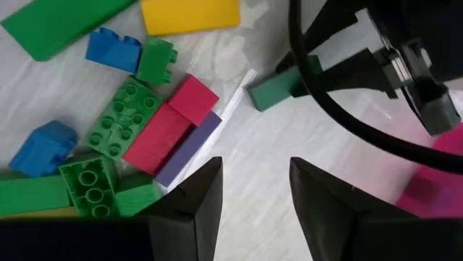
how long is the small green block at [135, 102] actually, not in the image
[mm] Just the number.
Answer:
63
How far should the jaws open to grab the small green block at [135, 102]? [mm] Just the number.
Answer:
30
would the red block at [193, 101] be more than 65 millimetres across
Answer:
No.
